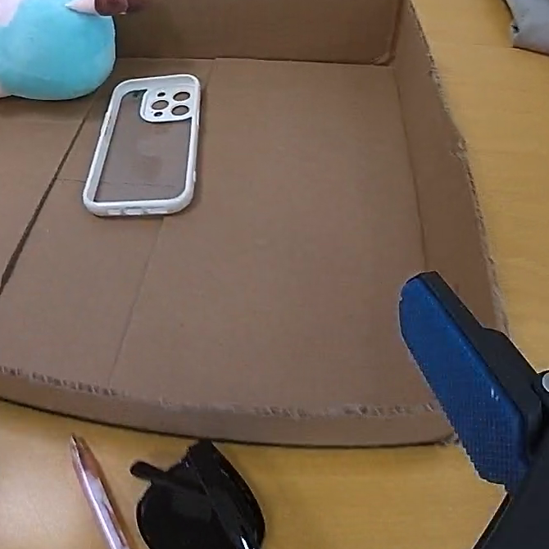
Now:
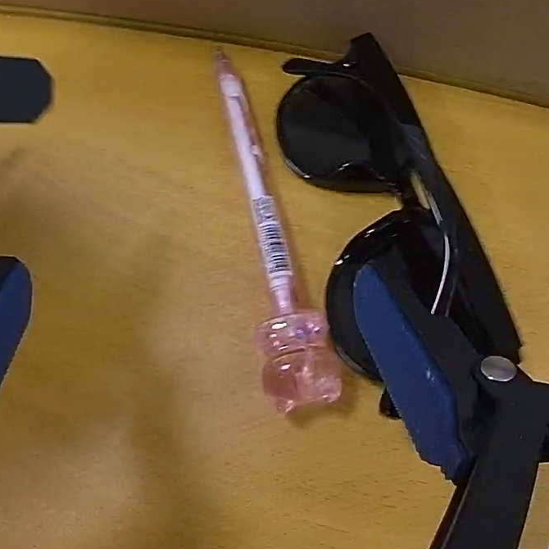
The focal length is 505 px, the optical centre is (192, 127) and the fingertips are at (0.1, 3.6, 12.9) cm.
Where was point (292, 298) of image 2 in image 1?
out of view
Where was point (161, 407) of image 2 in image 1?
out of view
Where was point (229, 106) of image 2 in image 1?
[97, 510]
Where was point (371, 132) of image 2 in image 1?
[222, 527]
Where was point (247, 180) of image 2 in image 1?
out of view
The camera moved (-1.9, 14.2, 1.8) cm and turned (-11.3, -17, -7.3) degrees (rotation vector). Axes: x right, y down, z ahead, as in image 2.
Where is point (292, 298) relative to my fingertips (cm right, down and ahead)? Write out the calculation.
Match in image 1: out of view, so can't triangulate
Depth by eye ≈ 14.2 cm
Right of the camera ≈ 3.0 cm
Down from the camera ≈ 5.1 cm
From the fingertips = (right, down, depth) - fingertips = (3.0, 5.1, 14.2) - (0.1, 3.6, 12.9) = (2.9, 1.5, 1.3) cm
Between the fingers? maybe
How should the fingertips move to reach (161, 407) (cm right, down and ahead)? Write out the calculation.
Match in image 1: out of view, so can't triangulate
Depth by eye ≈ 13.6 cm
Right of the camera ≈ -0.9 cm
Down from the camera ≈ 8.5 cm
From the fingertips = (right, down, depth) - fingertips = (-0.9, 8.5, 13.6) - (0.1, 3.6, 12.9) = (-1.0, 4.9, 0.7) cm
Between the fingers? no
